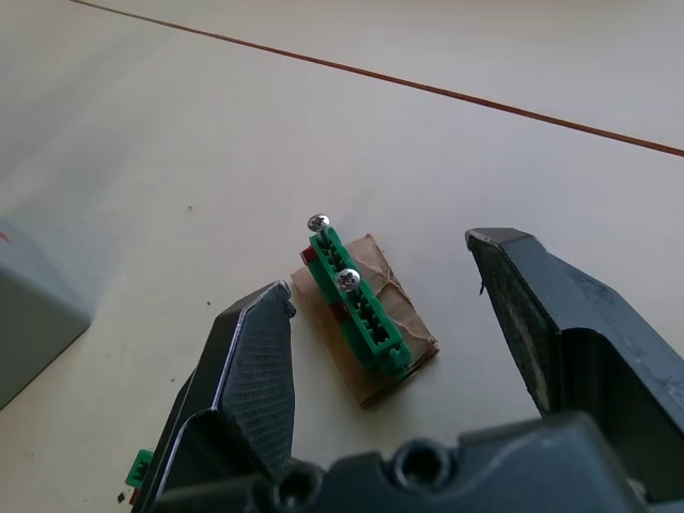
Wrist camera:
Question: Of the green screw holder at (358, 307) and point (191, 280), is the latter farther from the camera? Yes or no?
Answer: yes

